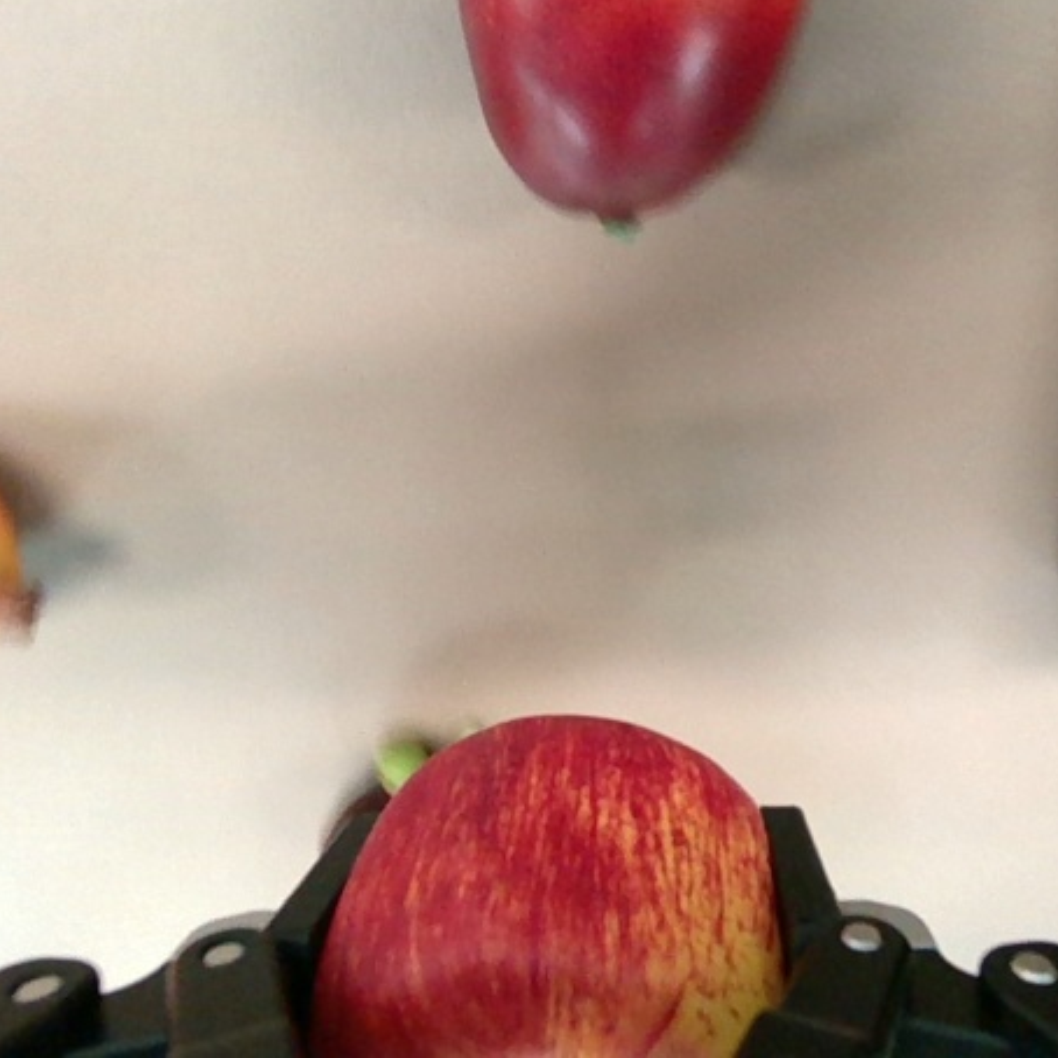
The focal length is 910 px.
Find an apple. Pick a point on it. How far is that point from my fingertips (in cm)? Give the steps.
Where the fingertips would meet: pixel (577, 850), depth ≈ 16.4 cm
Apple: pixel (558, 893), depth ≈ 11.2 cm
Ahead = object depth - fingertip depth = 11.2 - 16.4 = -5.2 cm
Right of the fingertips ≈ 0.1 cm
Down from the fingertips ≈ -1.4 cm
Distance = sqrt(ahead^2 + right^2 + down^2) = sqrt((-5.2)^2 + 0.1^2 + (-1.4)^2) = 5.4 cm
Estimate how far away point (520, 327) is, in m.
0.240
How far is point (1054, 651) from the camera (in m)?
0.313
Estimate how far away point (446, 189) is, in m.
0.218
